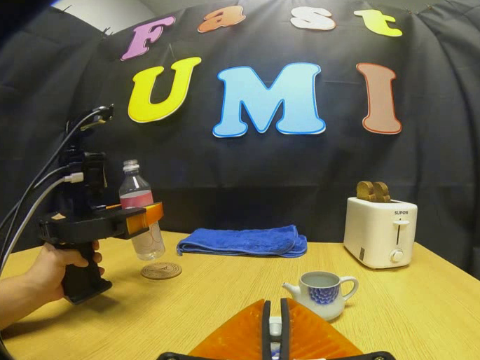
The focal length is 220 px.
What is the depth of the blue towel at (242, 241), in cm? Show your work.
Actual size: about 35.5 cm
Edge pixels: (180, 241), (305, 241)
Size in the image = 305 - 180 = 125 px
Distance = focal length * actual size / size in the image = 220 * 35.5 / 125 = 62.5 cm
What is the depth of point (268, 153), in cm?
68.2
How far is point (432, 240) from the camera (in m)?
0.633
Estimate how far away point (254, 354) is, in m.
0.078
